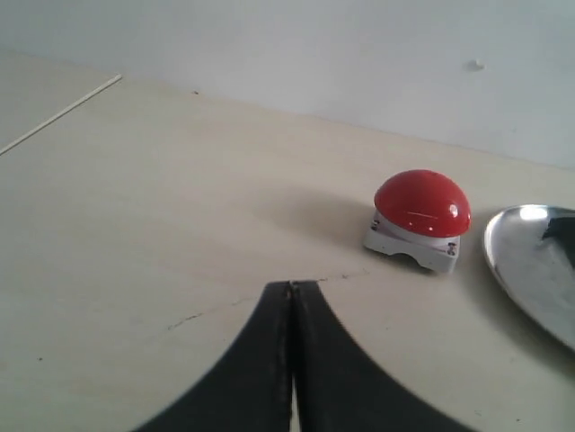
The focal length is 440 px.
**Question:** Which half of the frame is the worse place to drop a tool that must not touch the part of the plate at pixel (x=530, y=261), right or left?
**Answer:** right

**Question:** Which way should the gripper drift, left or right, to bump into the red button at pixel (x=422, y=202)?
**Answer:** right

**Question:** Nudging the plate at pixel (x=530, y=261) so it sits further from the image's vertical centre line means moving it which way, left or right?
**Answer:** right

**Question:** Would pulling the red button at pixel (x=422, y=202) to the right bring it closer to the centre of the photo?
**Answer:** no

